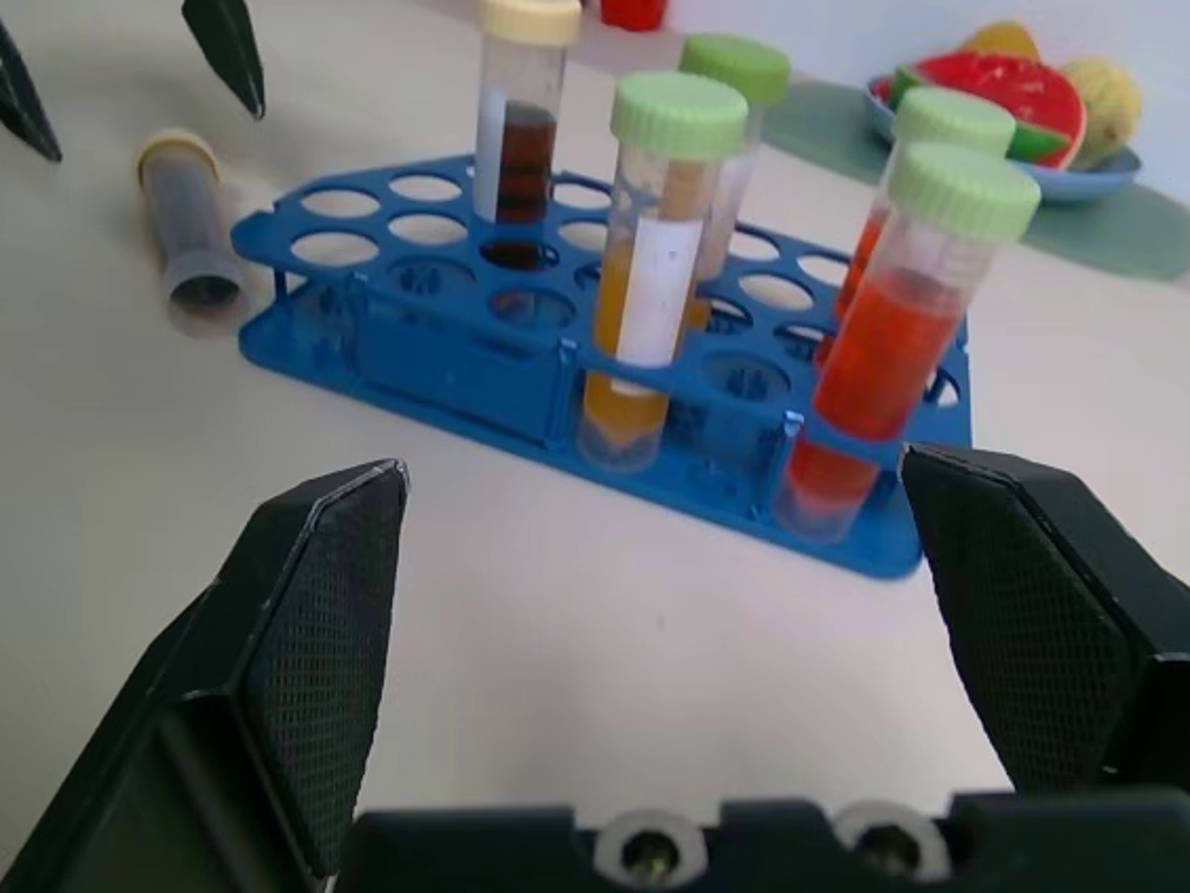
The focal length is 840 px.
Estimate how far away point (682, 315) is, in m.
0.246
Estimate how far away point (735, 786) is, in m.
0.195
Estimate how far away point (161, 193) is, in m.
0.317
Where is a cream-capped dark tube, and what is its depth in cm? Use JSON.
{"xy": [176, 165], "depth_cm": 33.1}
